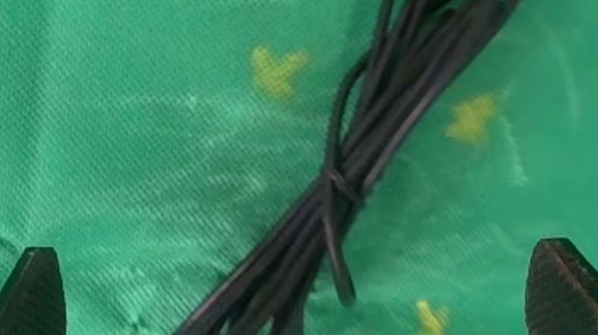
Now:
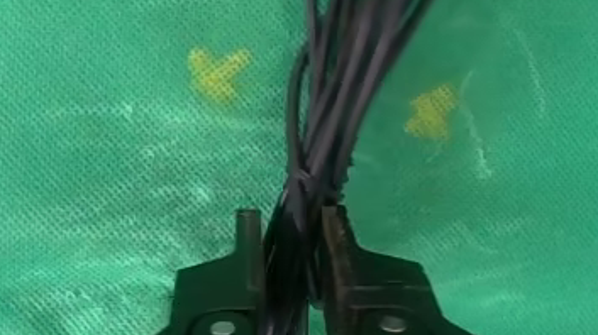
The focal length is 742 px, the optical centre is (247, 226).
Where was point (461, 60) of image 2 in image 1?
[504, 71]
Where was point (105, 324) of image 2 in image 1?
[158, 300]
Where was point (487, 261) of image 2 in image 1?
[515, 262]
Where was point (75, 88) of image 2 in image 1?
[145, 78]
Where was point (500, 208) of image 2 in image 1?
[531, 213]
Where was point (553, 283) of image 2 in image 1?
hidden
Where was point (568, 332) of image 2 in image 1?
hidden
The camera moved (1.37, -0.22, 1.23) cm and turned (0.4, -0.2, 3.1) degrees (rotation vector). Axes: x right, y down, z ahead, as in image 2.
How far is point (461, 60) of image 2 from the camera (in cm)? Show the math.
Match in image 1: (504, 71)
Lens distortion: small
With the camera's turn undone = (504, 71) rotated by (-0.4, 0.2, -3.1) degrees = (498, 62)
Disparity in x = 498 - 461 = 37 px
Pixels from centre = 498 - 247 = 251 px
Depth = (focal length * move right - pixels from centre * move ahead) / disparity = (742 * 1.37 - 251 * 1.23) / 37 = (1016.54 - 308.73) / 37 = 707.81 / 37 = 19.1 cm
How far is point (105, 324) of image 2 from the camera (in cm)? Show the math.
Match in image 1: (158, 300)
Lens distortion: small
With the camera's turn undone = (158, 300) rotated by (-0.4, 0.2, -3.1) degrees = (165, 310)
Disparity in x = 165 - 105 = 60 px
Pixels from centre = 165 - 247 = -82 px
Depth = (focal length * move right - pixels from centre * move ahead) / disparity = (742 * 1.37 - (-82) * 1.23) / 60 = (1016.54 - (-100.86)) / 60 = 1117.4 / 60 = 18.6 cm
